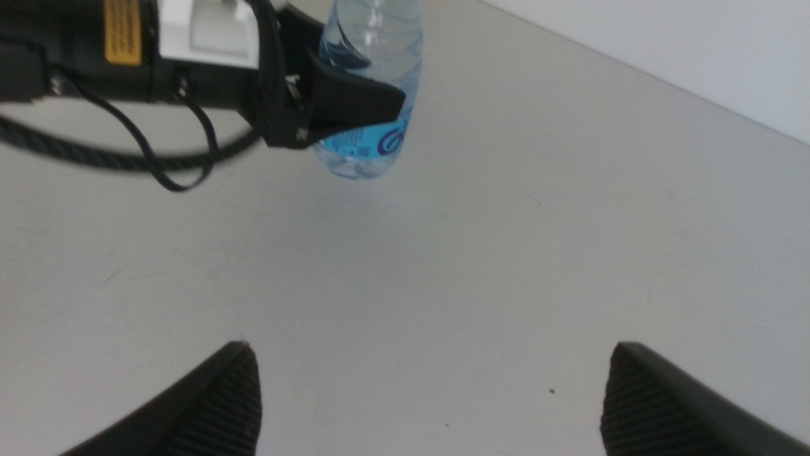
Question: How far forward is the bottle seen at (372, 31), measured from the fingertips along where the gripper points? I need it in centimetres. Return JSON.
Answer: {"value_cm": 26.0}

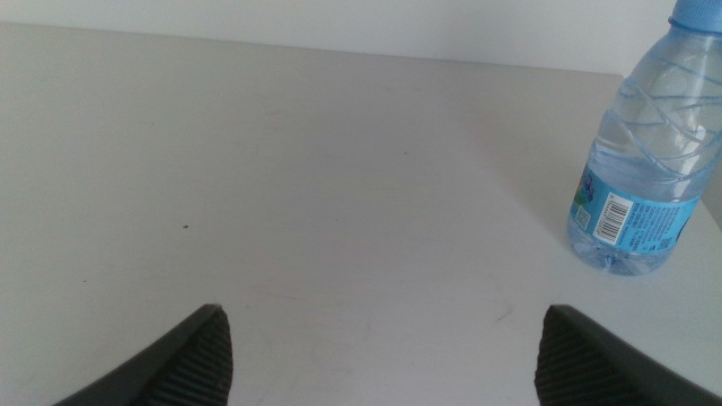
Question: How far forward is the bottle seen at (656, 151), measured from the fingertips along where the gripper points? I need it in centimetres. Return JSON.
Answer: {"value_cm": 17.1}

